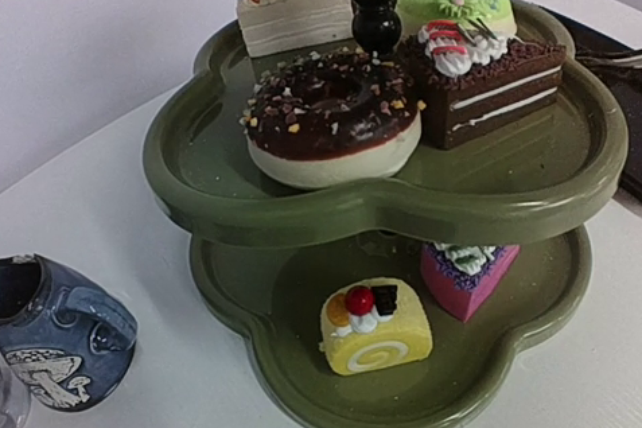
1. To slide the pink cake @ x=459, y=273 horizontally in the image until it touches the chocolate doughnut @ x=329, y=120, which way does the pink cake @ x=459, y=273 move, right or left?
left
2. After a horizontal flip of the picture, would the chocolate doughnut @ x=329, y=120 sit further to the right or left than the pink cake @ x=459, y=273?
right
